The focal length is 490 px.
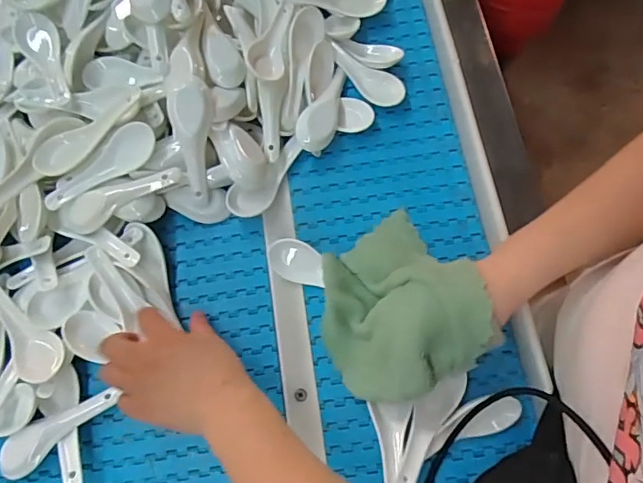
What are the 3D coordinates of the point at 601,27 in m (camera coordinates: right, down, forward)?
(0.882, -0.674, 1.558)

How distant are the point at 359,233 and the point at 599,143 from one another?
4.055 feet

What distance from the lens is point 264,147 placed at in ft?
1.651

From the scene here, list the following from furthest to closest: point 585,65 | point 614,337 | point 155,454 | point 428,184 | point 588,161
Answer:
1. point 585,65
2. point 588,161
3. point 428,184
4. point 155,454
5. point 614,337

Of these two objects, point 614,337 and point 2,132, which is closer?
point 614,337

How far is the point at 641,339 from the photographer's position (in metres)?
0.267

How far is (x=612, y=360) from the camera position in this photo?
1.119 ft

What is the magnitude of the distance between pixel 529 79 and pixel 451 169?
3.875ft

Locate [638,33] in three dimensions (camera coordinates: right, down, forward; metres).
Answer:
(1.029, -0.674, 1.603)

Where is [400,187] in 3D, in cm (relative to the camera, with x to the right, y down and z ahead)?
(8.3, -5.7, 51.9)

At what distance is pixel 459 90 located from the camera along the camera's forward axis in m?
0.522

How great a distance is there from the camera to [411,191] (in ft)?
1.697

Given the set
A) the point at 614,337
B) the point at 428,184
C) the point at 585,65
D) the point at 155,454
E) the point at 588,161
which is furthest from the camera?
the point at 585,65

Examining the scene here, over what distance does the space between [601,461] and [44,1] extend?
2.039 ft

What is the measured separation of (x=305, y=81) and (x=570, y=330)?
0.349 m

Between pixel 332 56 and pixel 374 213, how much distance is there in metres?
0.181

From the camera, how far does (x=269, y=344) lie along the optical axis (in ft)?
1.541

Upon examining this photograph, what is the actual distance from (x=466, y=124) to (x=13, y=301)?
0.474 metres

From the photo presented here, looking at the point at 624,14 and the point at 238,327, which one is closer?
the point at 238,327

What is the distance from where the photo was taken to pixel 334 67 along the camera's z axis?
21.53 inches

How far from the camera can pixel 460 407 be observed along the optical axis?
42.9 cm

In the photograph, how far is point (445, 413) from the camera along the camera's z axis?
435 mm

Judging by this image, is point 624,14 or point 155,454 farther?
point 624,14
